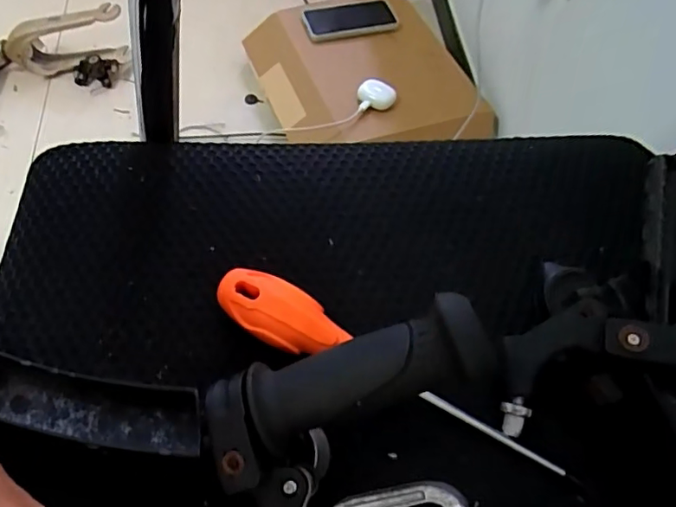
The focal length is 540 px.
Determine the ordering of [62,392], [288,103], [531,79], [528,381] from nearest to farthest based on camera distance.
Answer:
[62,392] → [528,381] → [531,79] → [288,103]

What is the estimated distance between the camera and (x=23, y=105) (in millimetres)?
974

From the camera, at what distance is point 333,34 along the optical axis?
97.9cm

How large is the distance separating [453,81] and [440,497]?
2.635 ft

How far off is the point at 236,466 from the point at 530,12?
800 millimetres

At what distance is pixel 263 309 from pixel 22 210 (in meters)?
0.17

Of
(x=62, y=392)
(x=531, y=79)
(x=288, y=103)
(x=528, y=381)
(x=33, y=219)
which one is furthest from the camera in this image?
(x=288, y=103)

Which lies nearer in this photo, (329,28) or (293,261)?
(293,261)

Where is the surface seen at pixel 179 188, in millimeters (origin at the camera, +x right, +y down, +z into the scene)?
(-99, -41, 328)

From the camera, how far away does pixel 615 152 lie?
0.40 meters

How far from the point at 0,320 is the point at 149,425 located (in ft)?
0.36

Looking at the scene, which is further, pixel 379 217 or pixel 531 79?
pixel 531 79

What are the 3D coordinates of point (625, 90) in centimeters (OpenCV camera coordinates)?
(37.6, -21.6, 78.6)

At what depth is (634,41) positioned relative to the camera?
28.22 inches

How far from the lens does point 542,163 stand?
381 mm

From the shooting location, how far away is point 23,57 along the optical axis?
967 mm

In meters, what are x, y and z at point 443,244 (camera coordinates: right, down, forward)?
(0.061, -0.005, 0.334)

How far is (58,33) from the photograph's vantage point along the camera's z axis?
3.180 feet

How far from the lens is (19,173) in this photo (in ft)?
2.92

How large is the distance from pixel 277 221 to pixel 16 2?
116.9 cm

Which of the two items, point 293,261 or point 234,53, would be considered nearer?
point 293,261

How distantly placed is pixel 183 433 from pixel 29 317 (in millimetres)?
112

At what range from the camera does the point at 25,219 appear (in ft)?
1.02
